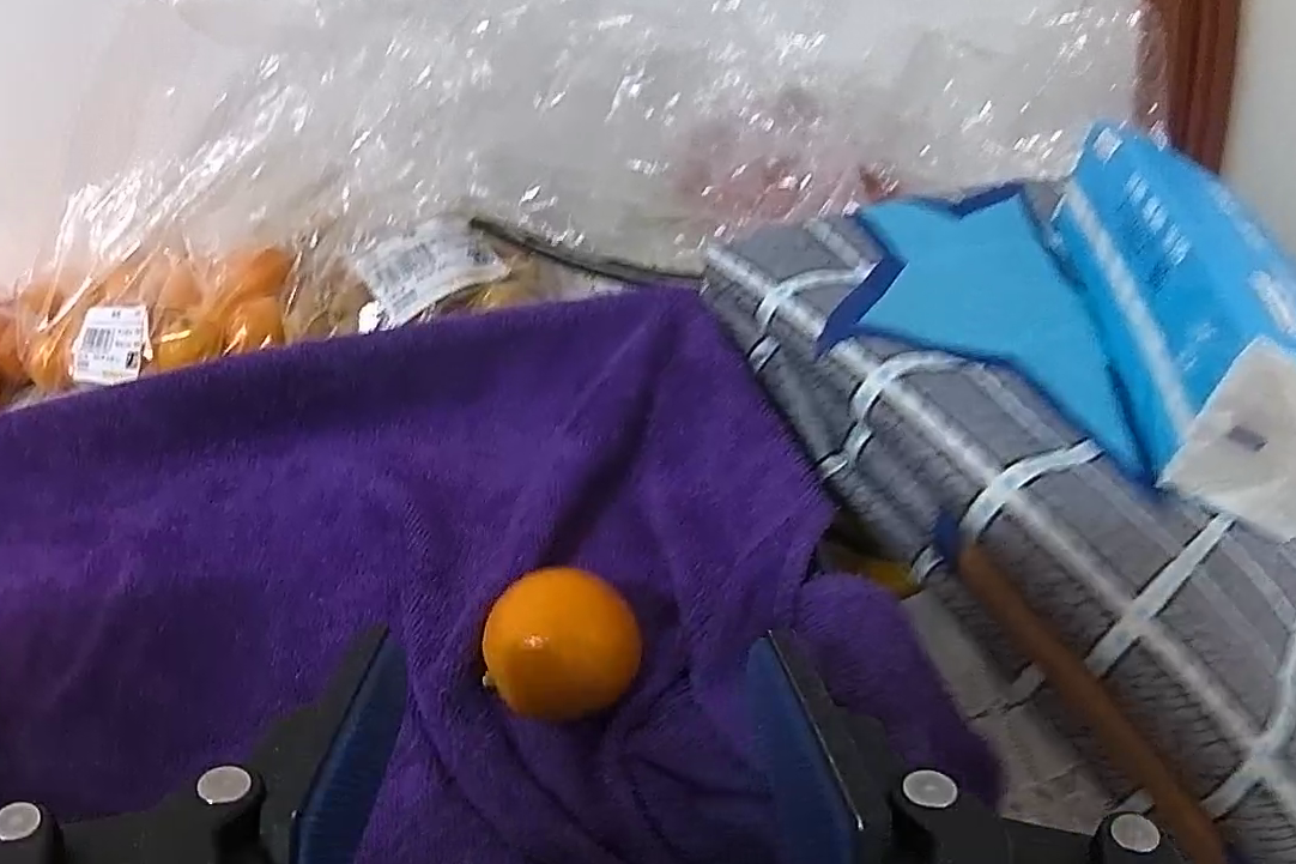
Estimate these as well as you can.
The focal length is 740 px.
Range to the blue tissue pack?
A: 15 centimeters
B: 10 centimeters
Answer: A
Looking at the picture, what's the actual width of the small kumquat-like fruit? (Unit: centimeters) A rough figure will do.
Answer: 3 centimeters
How far off is the blue tissue pack at [1198, 337] from the small kumquat-like fruit at [563, 642]?
A: 12 centimeters
B: 19 centimeters
Answer: B
